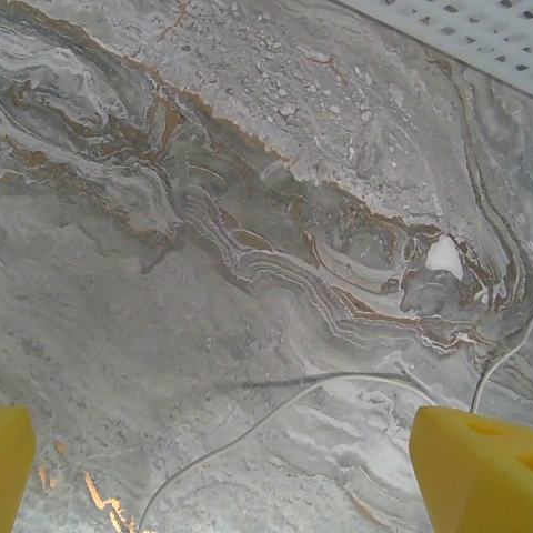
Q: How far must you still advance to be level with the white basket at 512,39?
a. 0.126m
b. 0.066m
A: a
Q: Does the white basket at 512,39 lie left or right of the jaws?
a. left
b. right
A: b
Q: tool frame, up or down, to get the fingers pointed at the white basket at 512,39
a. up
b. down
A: a
